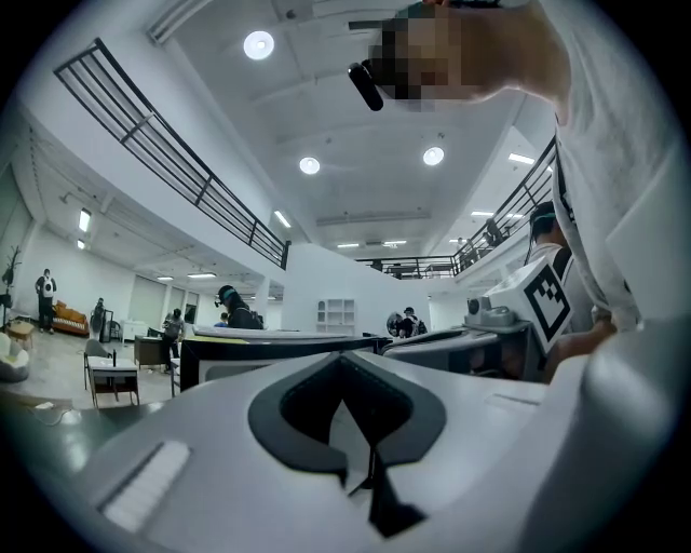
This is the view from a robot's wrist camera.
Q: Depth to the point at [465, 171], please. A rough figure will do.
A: The depth is 400cm.
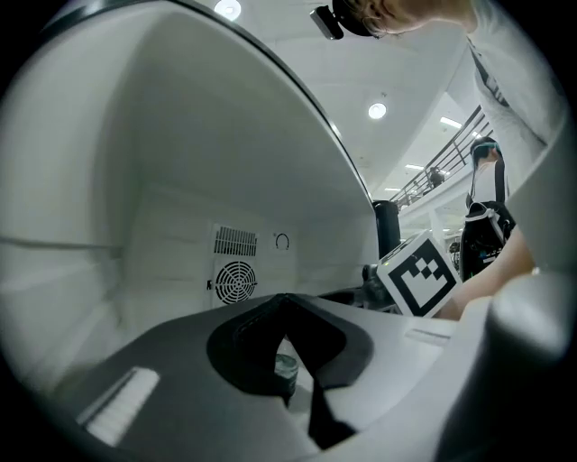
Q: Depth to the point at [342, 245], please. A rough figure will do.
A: The depth is 29cm.
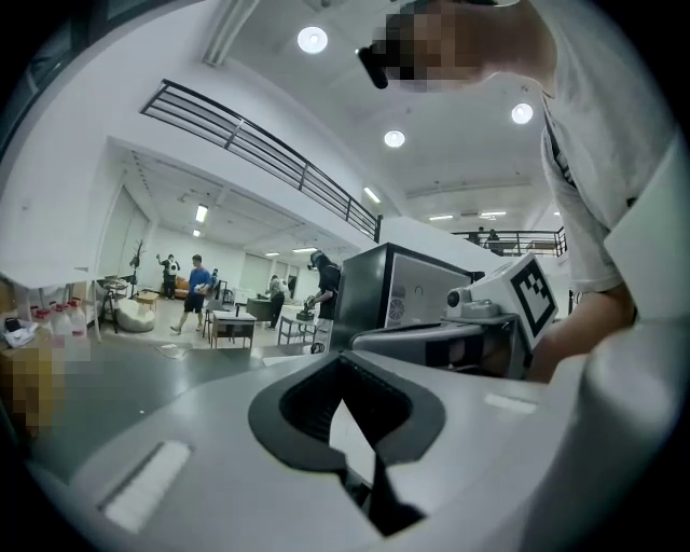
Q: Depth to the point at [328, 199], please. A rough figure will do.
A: The depth is 374cm.
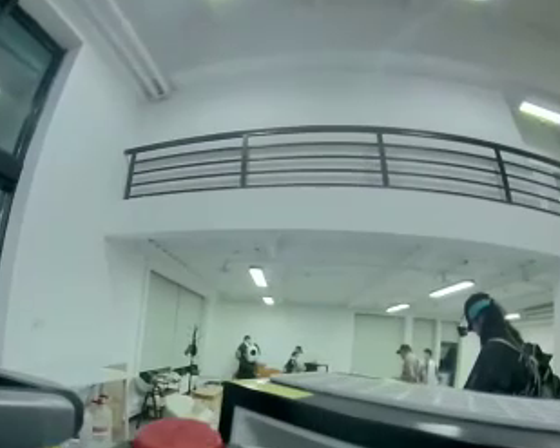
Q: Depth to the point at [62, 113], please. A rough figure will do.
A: The depth is 240cm.
